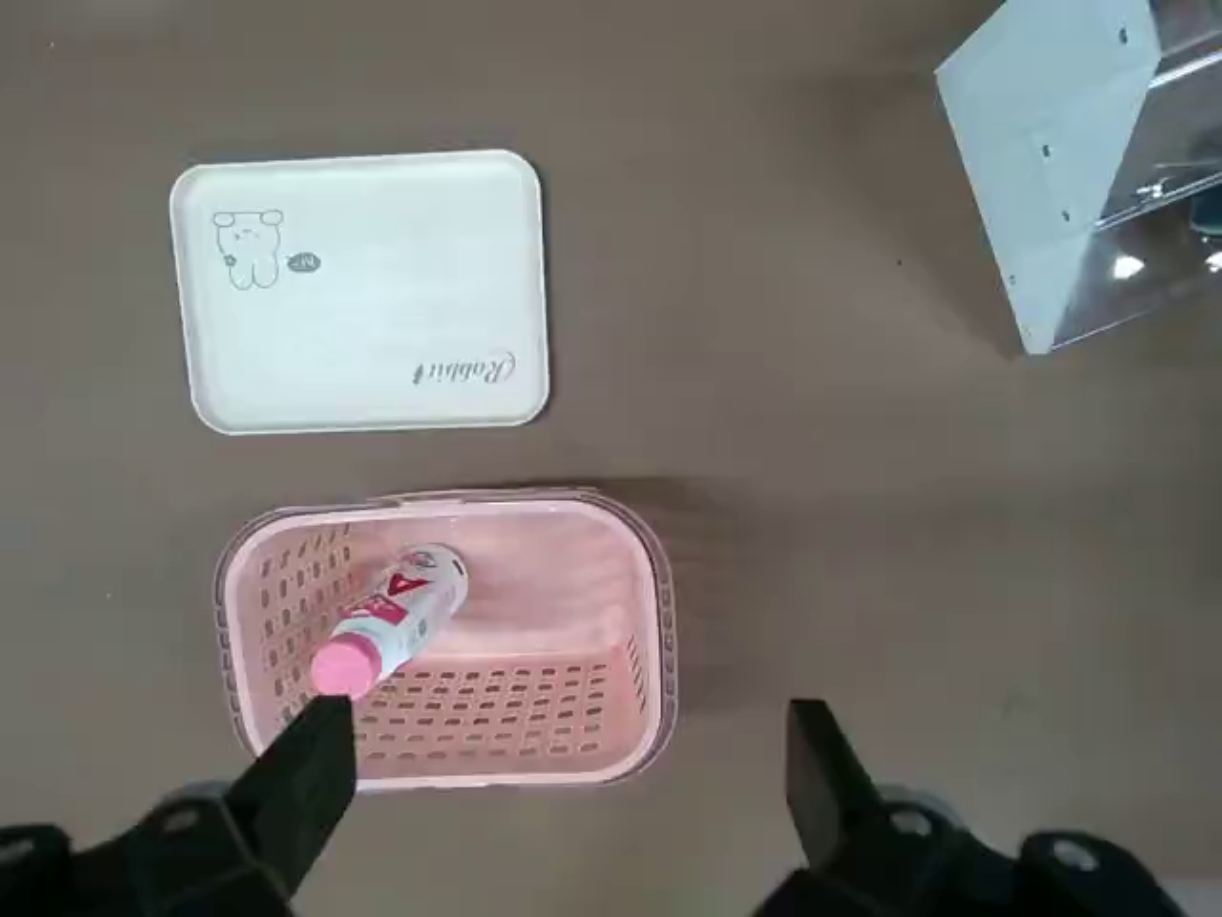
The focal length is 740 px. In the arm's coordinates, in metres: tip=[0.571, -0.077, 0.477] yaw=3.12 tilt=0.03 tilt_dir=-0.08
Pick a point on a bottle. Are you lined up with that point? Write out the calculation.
Bottle: pixel (384, 631)
Going straight down, the gripper lands at: (629, 458)
Offset right in the picture ≈ -0.157 m
Offset up in the picture ≈ -0.095 m
Picture right, in the arm's axes = (cos(yaw), sin(yaw)) = (cos(3.12), sin(3.12)) = (-1.000, 0.022)
Picture up, in the arm's axes = (-sin(yaw), cos(yaw)) = (-0.022, -1.000)
Move = offset right · picture right + offset up · picture up = -0.157 · (-1.000, 0.022) + (-0.095) · (-0.022, -1.000) = (0.159, 0.092) m
Goal = tip + move = (0.571, -0.077) + (0.159, 0.092) = (0.730, 0.015) m
Distance to move = √(0.159² + 0.092²) = 0.184 m
Lined up (within 0.02 m)? 0.184 ≥ 0.02, so no
